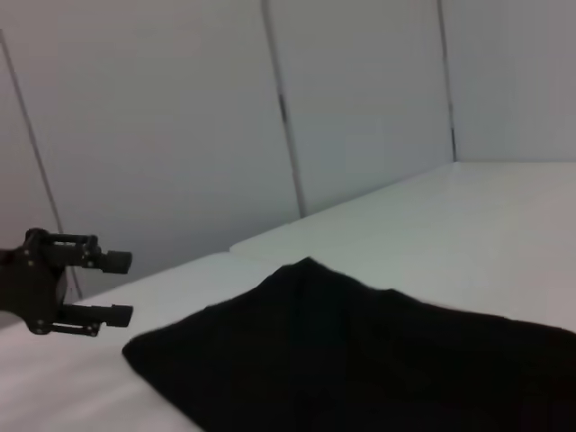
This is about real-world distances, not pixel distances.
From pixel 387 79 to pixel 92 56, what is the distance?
0.519 m

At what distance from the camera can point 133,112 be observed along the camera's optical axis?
818mm

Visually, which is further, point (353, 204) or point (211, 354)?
point (353, 204)

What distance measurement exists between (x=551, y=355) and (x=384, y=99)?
27.55 inches

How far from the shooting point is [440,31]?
1.063m

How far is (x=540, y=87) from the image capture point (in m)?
0.952

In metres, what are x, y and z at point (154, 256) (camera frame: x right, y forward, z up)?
(-0.222, 0.872, -0.062)

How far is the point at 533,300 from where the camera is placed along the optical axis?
497 mm

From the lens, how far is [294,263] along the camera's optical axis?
2.355 feet

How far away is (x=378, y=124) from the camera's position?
40.32 inches

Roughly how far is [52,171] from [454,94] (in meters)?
0.751

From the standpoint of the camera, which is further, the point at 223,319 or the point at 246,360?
the point at 223,319

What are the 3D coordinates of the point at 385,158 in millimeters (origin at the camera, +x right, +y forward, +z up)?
(177, 1046, 113)

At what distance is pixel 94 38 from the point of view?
780 millimetres

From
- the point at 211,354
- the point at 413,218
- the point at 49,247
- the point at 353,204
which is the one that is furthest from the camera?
the point at 353,204

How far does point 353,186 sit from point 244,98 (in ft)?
0.883

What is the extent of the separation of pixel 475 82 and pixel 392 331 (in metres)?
0.712

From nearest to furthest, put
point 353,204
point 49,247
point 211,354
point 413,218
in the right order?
1. point 49,247
2. point 211,354
3. point 413,218
4. point 353,204

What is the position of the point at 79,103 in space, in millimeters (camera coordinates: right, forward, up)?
(-305, 786, 163)

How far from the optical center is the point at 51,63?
764 mm

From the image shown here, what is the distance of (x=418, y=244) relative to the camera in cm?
70.1

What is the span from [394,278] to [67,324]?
33.4 cm
